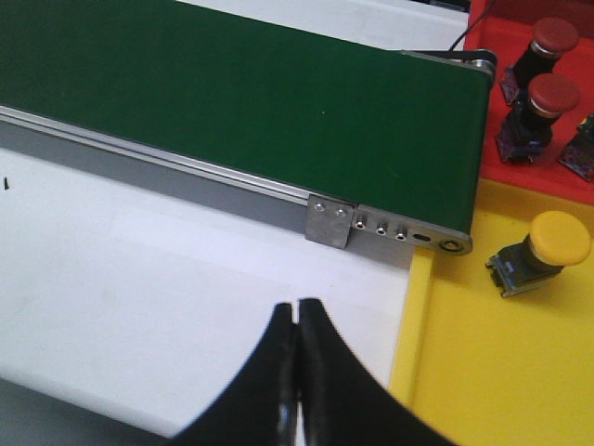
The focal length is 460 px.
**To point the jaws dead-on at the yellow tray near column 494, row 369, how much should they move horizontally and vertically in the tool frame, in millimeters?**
right by 138 and down by 148

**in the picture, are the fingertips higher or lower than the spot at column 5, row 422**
higher

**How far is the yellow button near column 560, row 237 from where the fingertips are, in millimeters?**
244

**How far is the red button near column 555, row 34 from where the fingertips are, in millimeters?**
391

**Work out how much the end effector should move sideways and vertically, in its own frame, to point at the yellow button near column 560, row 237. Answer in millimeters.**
right by 165 and down by 47

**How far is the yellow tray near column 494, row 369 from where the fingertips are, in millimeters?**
264

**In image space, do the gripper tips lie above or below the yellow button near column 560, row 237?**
below

